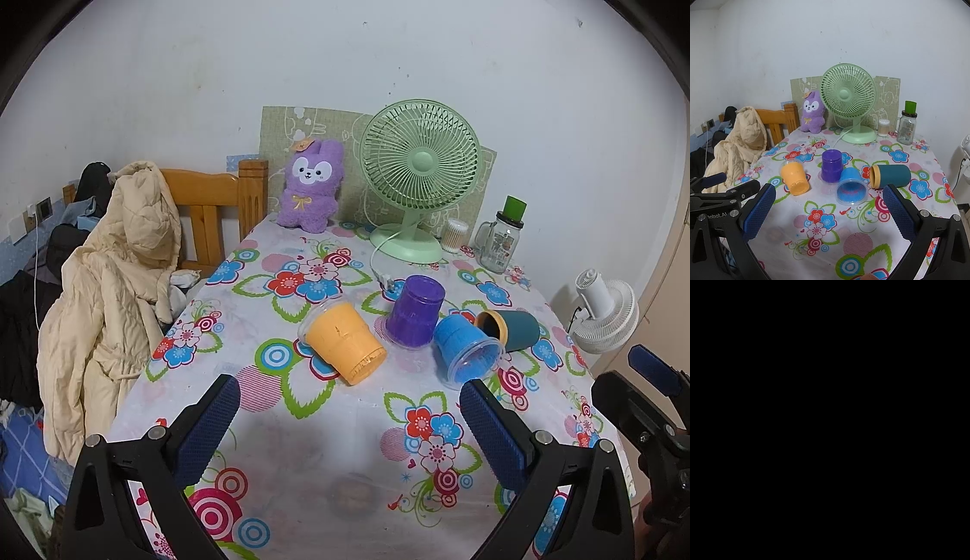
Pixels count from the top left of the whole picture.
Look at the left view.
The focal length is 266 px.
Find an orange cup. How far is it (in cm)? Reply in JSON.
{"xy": [345, 342], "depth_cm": 26.5}
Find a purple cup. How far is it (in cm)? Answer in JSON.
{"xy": [414, 310], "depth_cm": 30.9}
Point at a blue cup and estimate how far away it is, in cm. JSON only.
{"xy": [468, 347], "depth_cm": 26.2}
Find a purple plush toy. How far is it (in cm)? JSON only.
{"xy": [310, 187], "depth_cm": 53.1}
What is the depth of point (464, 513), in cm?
16.9
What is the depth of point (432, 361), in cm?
32.6
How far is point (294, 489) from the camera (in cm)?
18.1
